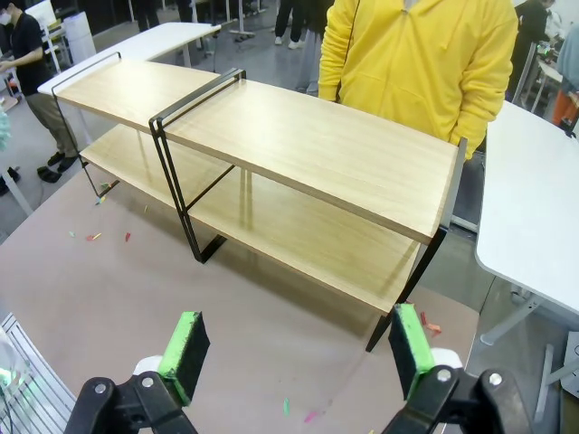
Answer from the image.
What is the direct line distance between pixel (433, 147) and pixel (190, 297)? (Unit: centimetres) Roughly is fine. 54
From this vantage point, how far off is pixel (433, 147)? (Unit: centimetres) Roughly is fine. 43
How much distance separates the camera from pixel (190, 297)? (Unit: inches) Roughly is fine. 26
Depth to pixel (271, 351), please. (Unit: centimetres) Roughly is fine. 58
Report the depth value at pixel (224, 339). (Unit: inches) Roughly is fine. 23
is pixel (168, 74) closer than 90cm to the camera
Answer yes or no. yes
